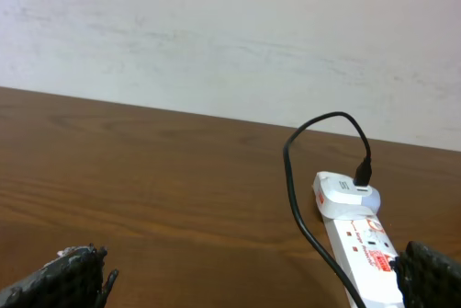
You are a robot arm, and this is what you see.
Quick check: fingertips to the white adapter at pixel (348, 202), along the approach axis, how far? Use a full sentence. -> Measured along the approach axis, the fingertips are short of the white adapter at pixel (348, 202) by 216 mm.
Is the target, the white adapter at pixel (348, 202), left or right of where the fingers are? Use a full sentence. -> The lateral correction needed for the white adapter at pixel (348, 202) is to the right.
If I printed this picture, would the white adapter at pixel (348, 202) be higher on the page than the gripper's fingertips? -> Yes.
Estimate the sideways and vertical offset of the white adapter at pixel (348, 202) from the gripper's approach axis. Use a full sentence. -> It's 116 mm to the right and 107 mm down in the gripper's frame.
